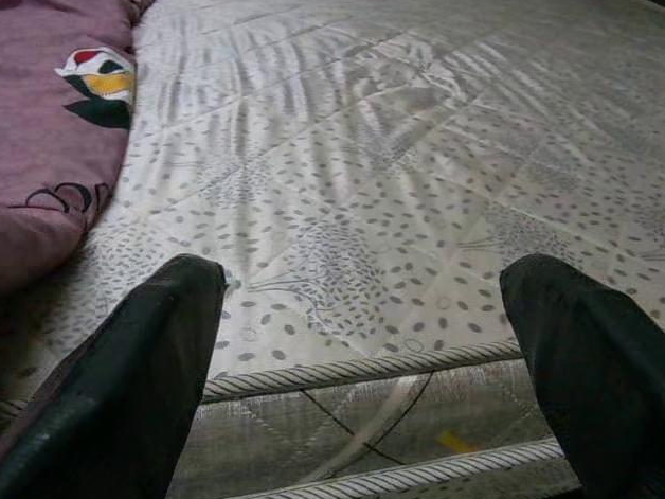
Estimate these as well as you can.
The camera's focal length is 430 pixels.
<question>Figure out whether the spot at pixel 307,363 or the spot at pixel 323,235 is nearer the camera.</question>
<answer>the spot at pixel 307,363</answer>
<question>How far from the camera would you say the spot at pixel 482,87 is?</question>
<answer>560 mm</answer>
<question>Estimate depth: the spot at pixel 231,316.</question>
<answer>257 mm</answer>
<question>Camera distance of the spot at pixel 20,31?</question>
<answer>461 mm</answer>
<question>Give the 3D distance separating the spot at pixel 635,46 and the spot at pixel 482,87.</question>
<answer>482 mm</answer>
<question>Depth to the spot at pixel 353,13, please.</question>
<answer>751 mm</answer>
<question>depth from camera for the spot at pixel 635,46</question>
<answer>811 mm</answer>
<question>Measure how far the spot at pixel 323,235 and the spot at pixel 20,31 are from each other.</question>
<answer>419 mm</answer>
